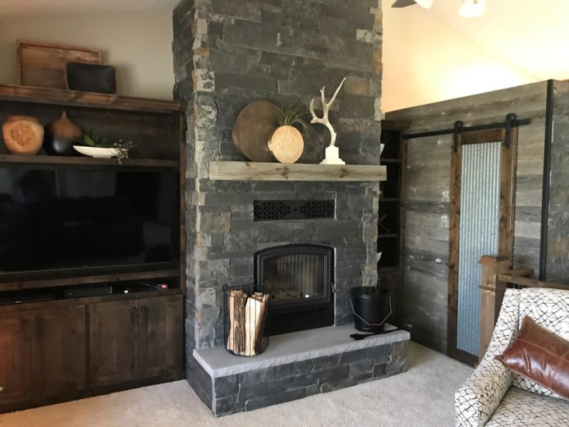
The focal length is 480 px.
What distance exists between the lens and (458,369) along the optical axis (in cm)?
397

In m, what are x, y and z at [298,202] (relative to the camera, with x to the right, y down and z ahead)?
(0.11, -0.08, 3.76)

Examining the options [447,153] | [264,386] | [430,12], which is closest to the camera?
[264,386]

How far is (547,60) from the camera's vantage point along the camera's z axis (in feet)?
16.6

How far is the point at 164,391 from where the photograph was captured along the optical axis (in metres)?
3.54

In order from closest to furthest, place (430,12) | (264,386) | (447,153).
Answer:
(264,386) → (447,153) → (430,12)

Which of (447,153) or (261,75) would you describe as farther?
(447,153)

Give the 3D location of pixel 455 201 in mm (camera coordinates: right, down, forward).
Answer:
(1491, -105, 4176)

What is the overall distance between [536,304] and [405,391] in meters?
1.26

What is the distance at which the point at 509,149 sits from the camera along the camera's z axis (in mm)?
3668

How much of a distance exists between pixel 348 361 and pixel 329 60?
235 cm

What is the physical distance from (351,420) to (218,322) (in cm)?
114

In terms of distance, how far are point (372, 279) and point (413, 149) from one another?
1.39m

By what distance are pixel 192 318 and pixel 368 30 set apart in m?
2.71

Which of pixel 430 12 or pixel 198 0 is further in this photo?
pixel 430 12

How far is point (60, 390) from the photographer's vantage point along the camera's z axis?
333 centimetres

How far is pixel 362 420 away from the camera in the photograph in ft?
10.3

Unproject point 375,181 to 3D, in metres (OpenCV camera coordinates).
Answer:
(0.76, -0.27, 4.01)

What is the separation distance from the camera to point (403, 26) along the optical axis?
199 inches

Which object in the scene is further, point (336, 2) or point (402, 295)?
point (402, 295)

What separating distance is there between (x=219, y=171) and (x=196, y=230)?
49cm

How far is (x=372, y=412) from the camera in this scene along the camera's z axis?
3.25 meters

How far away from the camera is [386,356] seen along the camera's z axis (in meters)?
3.81
